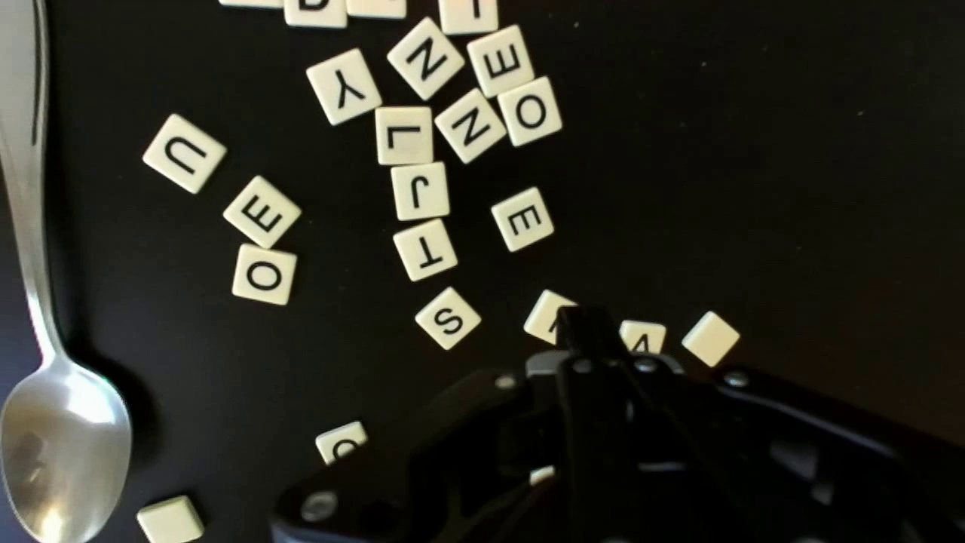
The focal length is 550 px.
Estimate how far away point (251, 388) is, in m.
0.208
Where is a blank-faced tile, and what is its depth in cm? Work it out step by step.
Pixel: (712, 338)
Opposite edges: (696, 356), (725, 322)
Size in pixels = √((725 − 696)² + (356 − 322)²) = 45 px
Physical size ≈ 1.9 cm
Depth = focal length × physical size ÷ size in pixels = 550 × 1.9 ÷ 45 = 23.2 cm
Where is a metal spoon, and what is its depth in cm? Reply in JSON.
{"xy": [64, 445], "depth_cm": 19.5}
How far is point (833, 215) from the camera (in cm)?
22.9
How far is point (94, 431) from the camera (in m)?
0.195
